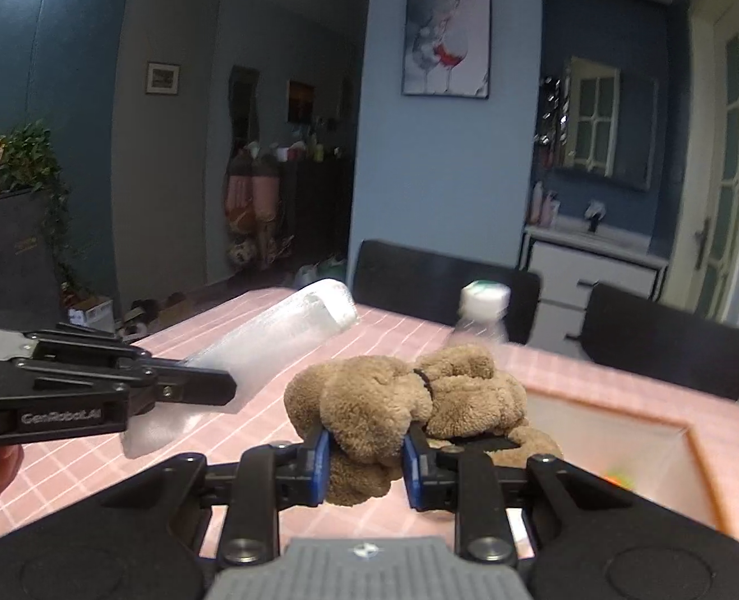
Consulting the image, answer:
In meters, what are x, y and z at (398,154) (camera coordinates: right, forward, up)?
(0.144, 2.038, 0.732)

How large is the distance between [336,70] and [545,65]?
2.24 metres

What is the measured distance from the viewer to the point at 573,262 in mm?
1880

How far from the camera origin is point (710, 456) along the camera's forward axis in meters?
0.42

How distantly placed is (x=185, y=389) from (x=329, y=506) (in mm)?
248

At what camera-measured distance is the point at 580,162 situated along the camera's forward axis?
2.12 metres

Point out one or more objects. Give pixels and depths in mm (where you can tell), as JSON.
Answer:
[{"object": "clear water bottle", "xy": [481, 316]}, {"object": "orange-rimmed box", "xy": [700, 456], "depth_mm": 277}, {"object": "brown plush toy", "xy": [375, 405], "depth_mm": 130}, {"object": "net", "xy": [274, 344]}]

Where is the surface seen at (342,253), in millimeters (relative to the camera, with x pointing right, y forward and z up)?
(-241, 3736, 414)

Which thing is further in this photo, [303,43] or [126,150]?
[303,43]

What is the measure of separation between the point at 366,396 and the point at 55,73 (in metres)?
2.36

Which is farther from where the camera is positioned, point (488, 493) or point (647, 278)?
point (647, 278)

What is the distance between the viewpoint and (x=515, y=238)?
190.5 cm

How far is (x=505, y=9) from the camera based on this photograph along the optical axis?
157.9cm

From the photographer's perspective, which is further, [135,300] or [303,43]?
[303,43]

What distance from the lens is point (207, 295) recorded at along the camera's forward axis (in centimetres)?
273.8

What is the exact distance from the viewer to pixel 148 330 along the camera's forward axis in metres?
2.00

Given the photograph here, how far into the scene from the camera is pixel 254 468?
0.303 feet

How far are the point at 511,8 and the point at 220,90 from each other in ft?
6.30
